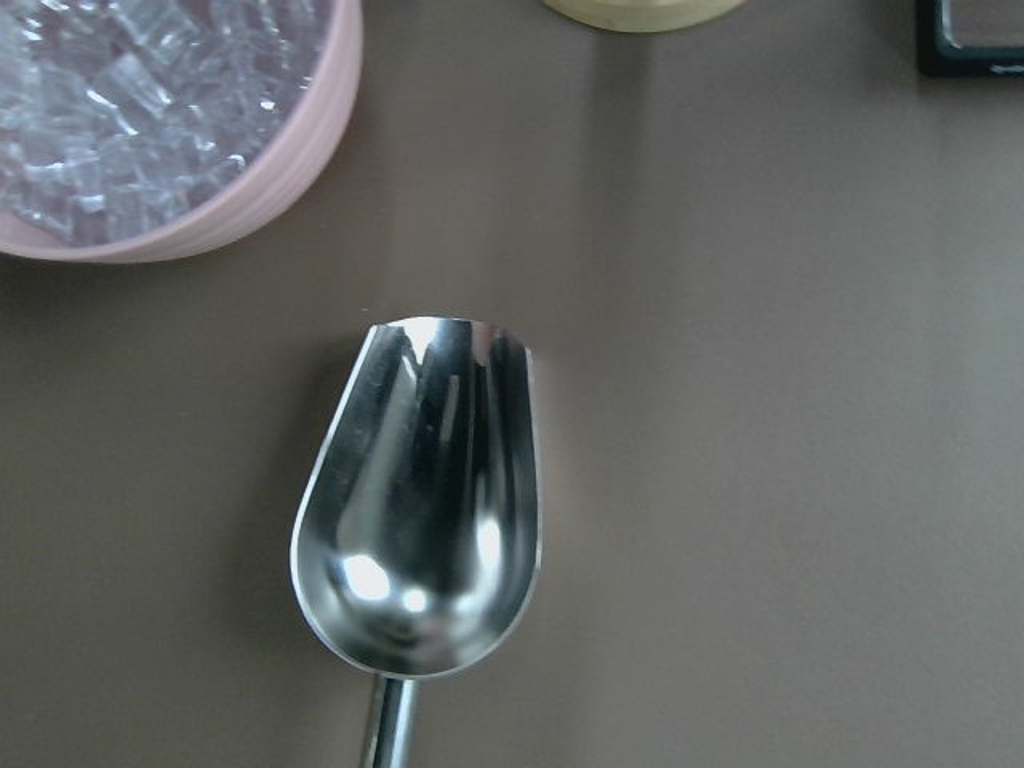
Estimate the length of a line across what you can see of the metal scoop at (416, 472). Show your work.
Actual size ~ 14.9 cm
Opposite edges: (416, 319), (416, 688)
Size in pixels = 688 - 319 = 369 px
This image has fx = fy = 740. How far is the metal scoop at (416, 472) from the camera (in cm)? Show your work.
Depth = focal length * actual size / size in pixels = 740 * 14.9 / 369 = 29.9 cm
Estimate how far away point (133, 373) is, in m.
0.352
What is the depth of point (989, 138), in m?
0.312
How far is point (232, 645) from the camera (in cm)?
33.4
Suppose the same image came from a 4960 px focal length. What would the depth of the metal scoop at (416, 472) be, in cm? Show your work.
Depth = focal length * actual size / size in pixels = 4960 * 14.9 / 369 = 200.3 cm
